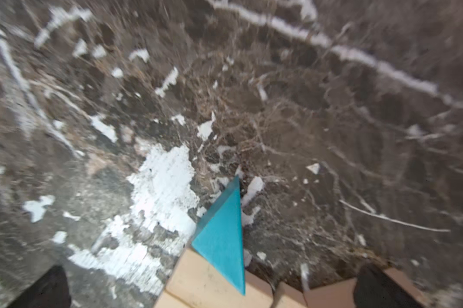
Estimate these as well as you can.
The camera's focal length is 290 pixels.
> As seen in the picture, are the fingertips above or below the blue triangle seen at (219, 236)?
below
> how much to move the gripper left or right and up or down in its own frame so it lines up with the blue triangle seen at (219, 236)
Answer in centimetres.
0.3 centimetres to the right and 4.0 centimetres down
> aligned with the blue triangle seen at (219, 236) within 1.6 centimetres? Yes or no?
no
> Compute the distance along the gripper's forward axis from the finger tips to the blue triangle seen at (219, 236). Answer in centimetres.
approx. 5.5 centimetres
